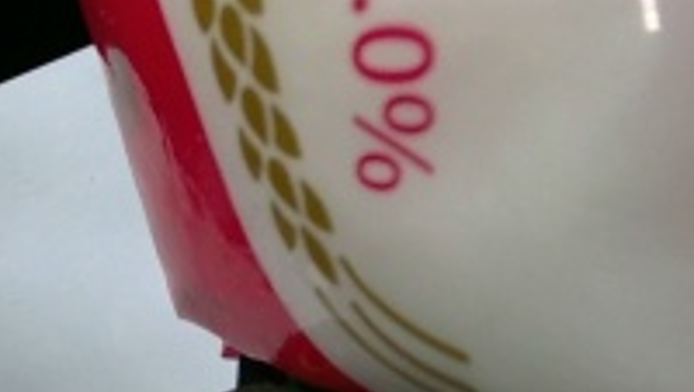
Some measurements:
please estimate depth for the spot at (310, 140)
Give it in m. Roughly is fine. 0.07m
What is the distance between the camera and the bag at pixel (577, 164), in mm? 51mm
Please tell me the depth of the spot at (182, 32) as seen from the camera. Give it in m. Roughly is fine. 0.07m
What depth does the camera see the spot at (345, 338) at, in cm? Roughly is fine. 7cm
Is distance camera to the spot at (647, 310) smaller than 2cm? No
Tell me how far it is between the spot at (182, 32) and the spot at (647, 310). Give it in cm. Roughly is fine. 4cm
